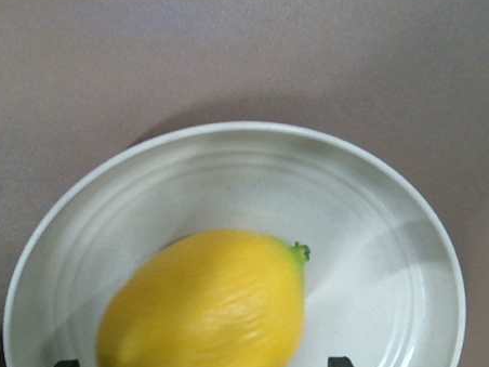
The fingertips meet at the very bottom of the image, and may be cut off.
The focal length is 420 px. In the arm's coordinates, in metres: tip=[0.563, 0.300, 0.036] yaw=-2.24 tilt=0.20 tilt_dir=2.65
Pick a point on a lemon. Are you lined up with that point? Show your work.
Lemon: pixel (205, 329)
Spot straight below the gripper: (205, 364)
Offset right in the image ≈ 0.001 m
Offset up in the image ≈ 0.024 m
Image right, in the arm's axes = (cos(yaw), sin(yaw)) = (cos(-2.24), sin(-2.24)) = (-0.620, -0.784)
Image up, in the arm's axes = (-sin(yaw), cos(yaw)) = (0.784, -0.620)
Move = offset right · image right + offset up · image up = 0.001 · (-0.620, -0.784) + 0.024 · (0.784, -0.620) = (0.018, -0.016) m
Target = tip + move = (0.563, 0.300) + (0.018, -0.016) = (0.581, 0.284) m
Length of the move = √(0.018² + (-0.016)²) = 0.024 m
Lined up (within 0.02 m)? 0.024 ≥ 0.02, so no
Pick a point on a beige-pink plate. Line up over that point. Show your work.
Beige-pink plate: pixel (371, 232)
Spot straight below the gripper: (205, 364)
Offset right in the image ≈ 0.075 m
Offset up in the image ≈ 0.040 m
Image right, in the arm's axes = (cos(yaw), sin(yaw)) = (cos(-2.24), sin(-2.24)) = (-0.620, -0.784)
Image up, in the arm's axes = (-sin(yaw), cos(yaw)) = (0.784, -0.620)
Move = offset right · image right + offset up · image up = 0.075 · (-0.620, -0.784) + 0.040 · (0.784, -0.620) = (-0.015, -0.084) m
Target = tip + move = (0.563, 0.300) + (-0.015, -0.084) = (0.548, 0.216) m
Length of the move = √((-0.015)² + (-0.084)²) = 0.085 m
Lined up already (within 0.02 m)? 0.085 ≥ 0.02, so no
